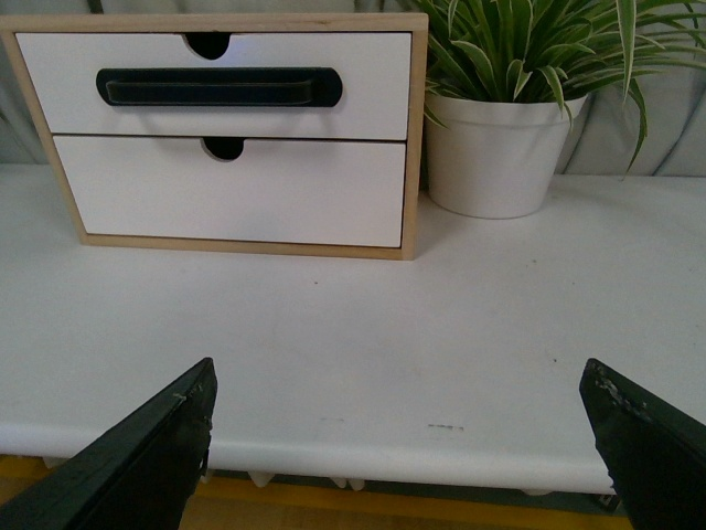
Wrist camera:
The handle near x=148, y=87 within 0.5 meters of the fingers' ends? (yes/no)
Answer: yes
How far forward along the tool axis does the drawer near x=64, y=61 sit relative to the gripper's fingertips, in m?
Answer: 0.318 meters
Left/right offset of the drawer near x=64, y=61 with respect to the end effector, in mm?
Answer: 246 millimeters to the left
